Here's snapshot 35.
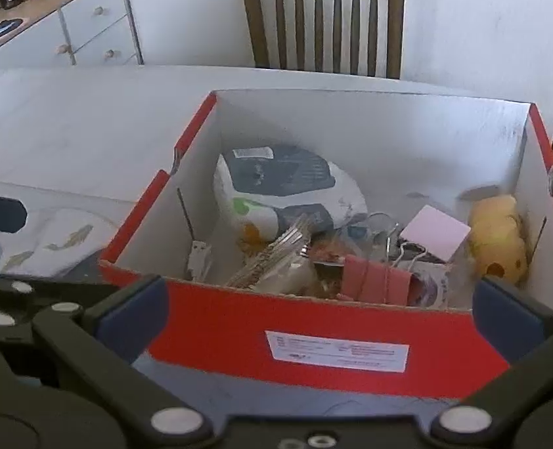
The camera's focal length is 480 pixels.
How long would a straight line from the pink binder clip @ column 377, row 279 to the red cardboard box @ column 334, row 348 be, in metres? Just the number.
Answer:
0.059
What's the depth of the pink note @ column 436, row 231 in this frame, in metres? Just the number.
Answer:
0.347
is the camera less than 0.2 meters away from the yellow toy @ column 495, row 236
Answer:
No.
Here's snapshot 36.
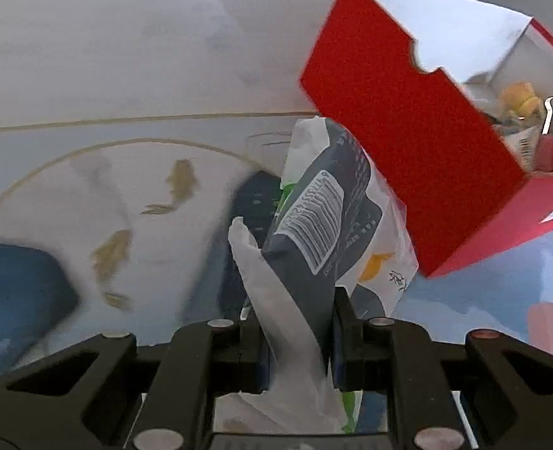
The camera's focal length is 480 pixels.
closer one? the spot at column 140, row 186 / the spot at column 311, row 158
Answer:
spot at column 311, row 158
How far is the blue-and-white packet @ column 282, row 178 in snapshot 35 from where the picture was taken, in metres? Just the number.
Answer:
0.384
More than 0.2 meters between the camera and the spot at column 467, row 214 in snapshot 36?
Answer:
Yes.
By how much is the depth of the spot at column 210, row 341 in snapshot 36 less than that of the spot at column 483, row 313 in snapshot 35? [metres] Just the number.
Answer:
0.020
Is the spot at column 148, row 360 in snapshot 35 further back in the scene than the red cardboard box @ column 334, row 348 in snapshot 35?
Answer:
Yes.
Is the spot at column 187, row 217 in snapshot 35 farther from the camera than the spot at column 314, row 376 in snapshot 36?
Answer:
Yes.
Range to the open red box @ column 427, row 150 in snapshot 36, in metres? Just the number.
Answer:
0.289
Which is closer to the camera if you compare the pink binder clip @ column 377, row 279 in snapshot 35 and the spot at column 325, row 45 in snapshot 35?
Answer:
pink binder clip @ column 377, row 279 in snapshot 35
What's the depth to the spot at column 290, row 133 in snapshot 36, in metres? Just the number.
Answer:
0.355
